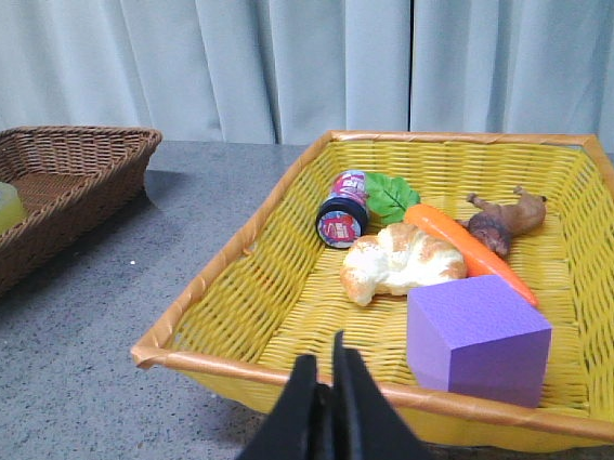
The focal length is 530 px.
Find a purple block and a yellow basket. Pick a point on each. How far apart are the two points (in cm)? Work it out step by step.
Purple block: pixel (478, 340), depth ≈ 28.5 cm
Yellow basket: pixel (265, 303), depth ≈ 40.5 cm
Offset in the image plane ≈ 12.5 cm
Depth offset = 40.5 − 28.5 = 12.0 cm
Straight-line distance = √(offset in the image plane² + depth offset²) = √(12.5² + 12.0²) = 17.3 cm
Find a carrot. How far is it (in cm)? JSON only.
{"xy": [427, 217], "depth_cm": 46.6}
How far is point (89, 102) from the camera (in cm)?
85.7
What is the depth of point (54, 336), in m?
0.431
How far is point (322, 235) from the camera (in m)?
0.496
